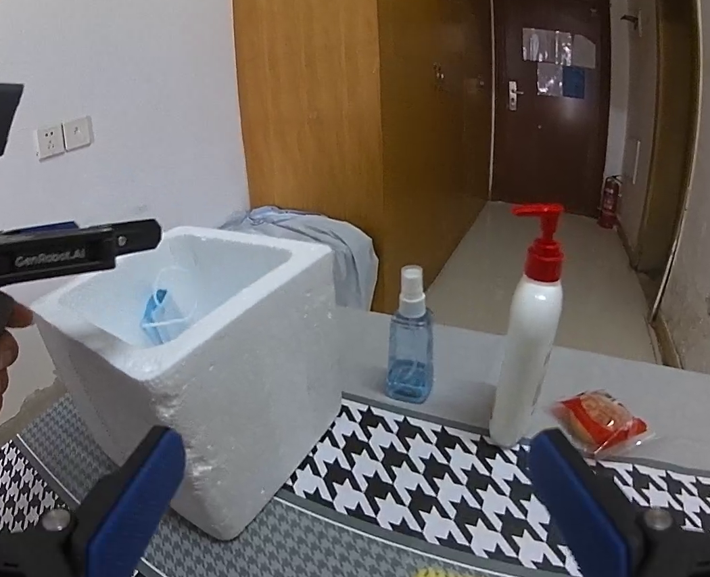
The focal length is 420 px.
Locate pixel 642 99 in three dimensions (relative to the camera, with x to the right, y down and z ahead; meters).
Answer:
(2.040, -1.385, 2.213)

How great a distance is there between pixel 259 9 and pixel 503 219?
254.5cm

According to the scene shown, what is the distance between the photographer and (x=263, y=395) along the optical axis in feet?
0.840

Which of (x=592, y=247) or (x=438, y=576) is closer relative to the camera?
(x=438, y=576)

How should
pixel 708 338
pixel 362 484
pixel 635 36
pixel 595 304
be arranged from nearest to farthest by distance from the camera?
pixel 362 484
pixel 708 338
pixel 595 304
pixel 635 36

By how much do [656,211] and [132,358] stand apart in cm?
282.8

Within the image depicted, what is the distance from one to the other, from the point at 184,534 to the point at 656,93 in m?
2.931

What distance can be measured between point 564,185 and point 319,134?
9.112ft

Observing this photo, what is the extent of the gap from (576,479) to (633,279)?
9.016 ft

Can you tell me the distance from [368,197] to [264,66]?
2.104ft

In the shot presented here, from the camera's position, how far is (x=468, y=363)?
16.84 inches

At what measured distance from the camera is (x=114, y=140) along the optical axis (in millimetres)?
1031

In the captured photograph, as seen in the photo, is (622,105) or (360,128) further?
(622,105)

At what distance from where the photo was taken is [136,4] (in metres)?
0.930

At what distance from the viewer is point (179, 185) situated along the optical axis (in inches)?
51.48

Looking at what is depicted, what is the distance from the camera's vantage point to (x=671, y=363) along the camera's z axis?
138.2cm

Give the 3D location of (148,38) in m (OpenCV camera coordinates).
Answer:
(-0.649, -0.803, 1.018)

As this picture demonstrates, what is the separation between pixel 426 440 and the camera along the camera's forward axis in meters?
0.336

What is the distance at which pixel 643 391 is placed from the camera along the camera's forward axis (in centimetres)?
35.5

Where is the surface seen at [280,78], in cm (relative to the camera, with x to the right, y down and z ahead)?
(-27.1, -76.8, 136.0)

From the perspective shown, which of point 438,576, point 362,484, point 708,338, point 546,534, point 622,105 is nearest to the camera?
point 438,576

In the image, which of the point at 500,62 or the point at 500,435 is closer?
the point at 500,435

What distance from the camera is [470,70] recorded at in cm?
239.0
